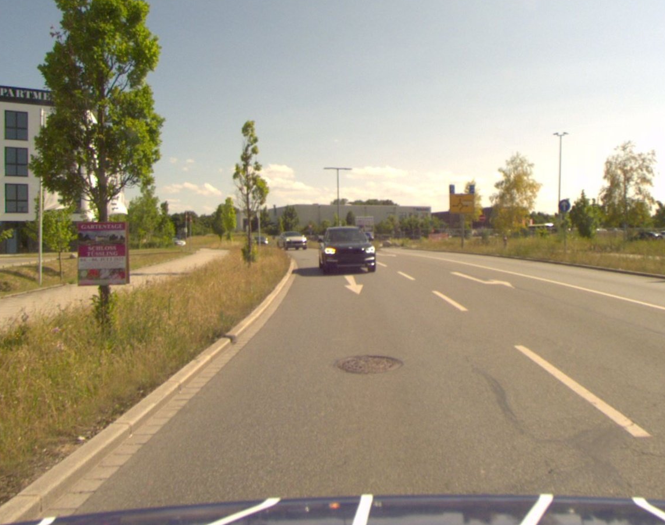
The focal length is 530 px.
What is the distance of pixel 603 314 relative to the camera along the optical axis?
937cm

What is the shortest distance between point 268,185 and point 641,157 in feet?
74.4

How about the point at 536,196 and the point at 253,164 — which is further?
the point at 536,196

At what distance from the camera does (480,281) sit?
15.0m

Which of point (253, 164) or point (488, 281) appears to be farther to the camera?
point (253, 164)

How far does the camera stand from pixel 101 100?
7.31 m

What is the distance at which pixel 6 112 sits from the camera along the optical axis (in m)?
47.1

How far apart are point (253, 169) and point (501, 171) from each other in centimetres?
3098

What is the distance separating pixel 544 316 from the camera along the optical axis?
30.4 ft

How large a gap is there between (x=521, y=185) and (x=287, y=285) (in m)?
32.4

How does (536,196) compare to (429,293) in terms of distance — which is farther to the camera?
(536,196)

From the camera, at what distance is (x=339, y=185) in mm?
46567

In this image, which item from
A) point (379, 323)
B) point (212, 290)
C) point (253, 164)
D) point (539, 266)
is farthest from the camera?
point (539, 266)

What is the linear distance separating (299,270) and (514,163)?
2965 cm

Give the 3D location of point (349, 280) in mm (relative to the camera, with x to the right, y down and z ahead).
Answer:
(663, 541, 16876)

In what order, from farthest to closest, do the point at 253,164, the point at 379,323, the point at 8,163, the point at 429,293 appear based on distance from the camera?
the point at 8,163, the point at 253,164, the point at 429,293, the point at 379,323

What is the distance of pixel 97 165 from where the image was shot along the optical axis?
23.8 ft

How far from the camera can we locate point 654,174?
28.8m

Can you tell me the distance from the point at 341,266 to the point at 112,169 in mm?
11691

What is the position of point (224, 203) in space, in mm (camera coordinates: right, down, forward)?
(-14295, -8220, 73532)

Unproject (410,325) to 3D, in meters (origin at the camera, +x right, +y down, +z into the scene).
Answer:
(1.39, 1.06, 9.07)

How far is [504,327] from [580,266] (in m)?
13.3

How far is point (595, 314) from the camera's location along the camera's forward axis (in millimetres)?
9410
